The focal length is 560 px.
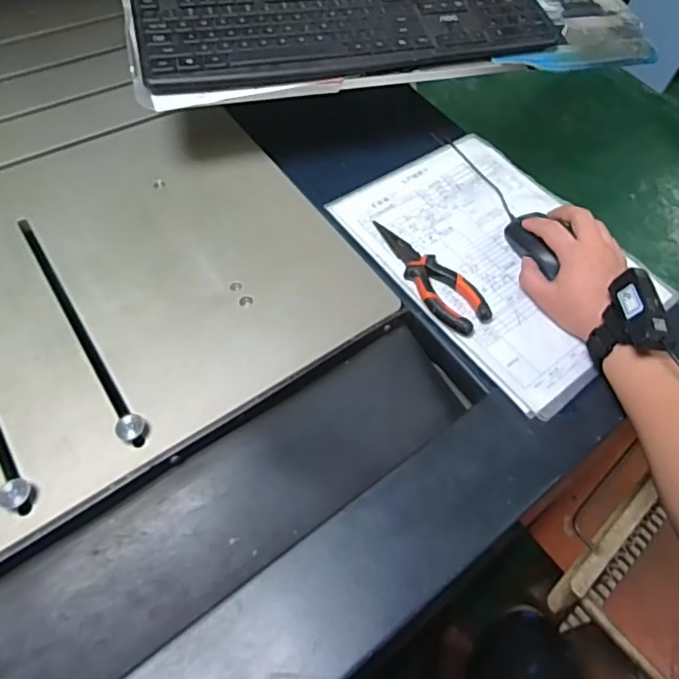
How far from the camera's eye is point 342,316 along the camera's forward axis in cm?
51.2

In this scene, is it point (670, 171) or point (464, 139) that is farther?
point (670, 171)

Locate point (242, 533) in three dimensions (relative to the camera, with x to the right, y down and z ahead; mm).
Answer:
(-69, 142, 461)

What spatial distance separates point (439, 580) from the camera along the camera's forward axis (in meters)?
0.409

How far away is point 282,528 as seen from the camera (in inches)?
18.32

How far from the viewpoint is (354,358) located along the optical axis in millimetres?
520

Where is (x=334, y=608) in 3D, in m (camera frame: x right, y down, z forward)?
(0.000, 0.177, 0.408)

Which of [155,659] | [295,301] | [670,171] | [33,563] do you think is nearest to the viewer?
[155,659]

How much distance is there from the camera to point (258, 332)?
508mm

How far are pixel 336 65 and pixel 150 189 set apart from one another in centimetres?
23.1

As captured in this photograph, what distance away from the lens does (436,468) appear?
1.475 feet

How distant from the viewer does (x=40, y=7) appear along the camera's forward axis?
792mm

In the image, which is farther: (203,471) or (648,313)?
(203,471)

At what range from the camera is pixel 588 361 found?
48.9cm

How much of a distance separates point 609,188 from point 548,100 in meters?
0.475

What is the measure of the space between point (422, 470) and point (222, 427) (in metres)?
0.162

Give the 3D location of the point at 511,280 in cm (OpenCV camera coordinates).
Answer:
(17.3, -6.0, 54.3)

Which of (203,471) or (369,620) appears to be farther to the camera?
(203,471)

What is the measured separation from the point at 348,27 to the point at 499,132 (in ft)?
5.070

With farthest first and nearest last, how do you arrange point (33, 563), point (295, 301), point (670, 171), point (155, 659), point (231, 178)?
point (670, 171) → point (231, 178) → point (295, 301) → point (33, 563) → point (155, 659)

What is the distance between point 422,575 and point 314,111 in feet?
1.836

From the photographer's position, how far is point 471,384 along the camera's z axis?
50.0 cm

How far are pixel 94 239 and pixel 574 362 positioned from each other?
1.525ft
